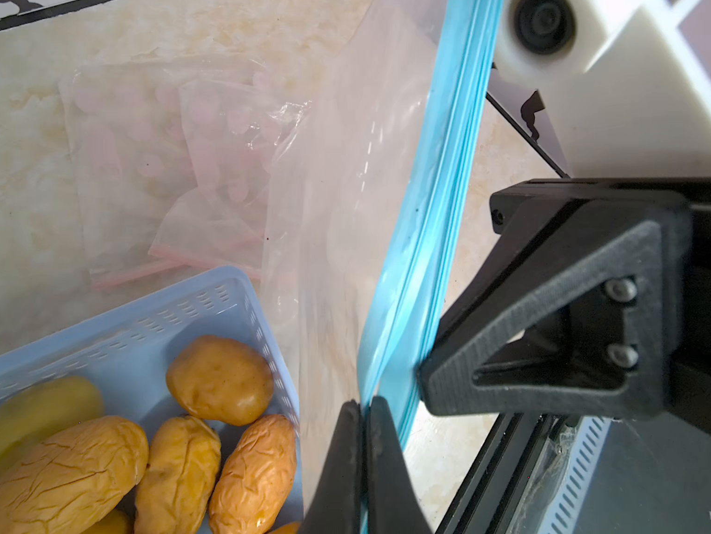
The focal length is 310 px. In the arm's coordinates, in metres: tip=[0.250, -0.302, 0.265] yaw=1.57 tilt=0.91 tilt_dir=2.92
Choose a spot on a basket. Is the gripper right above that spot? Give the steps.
Basket: pixel (121, 348)
Spot straight below the gripper: (292, 399)
Error right in the picture ~ -0.156 m
Error up in the picture ~ 0.041 m
Picture right, in the arm's axes = (cos(yaw), sin(yaw)) = (cos(1.57), sin(1.57)) = (0.001, 1.000)
Picture up, in the arm's axes = (-sin(yaw), cos(yaw)) = (-1.000, 0.001)
Move = error right * picture right + error up * picture up = -0.156 * (0.001, 1.000) + 0.041 * (-1.000, 0.001) = (-0.041, -0.156) m
New position = tip + move = (0.250, -0.302) + (-0.041, -0.156) = (0.209, -0.458) m
Length of the move = sqrt((-0.041)**2 + (-0.156)**2) = 0.161 m
Lined up (within 0.02 m)? 0.161 >= 0.02, so no
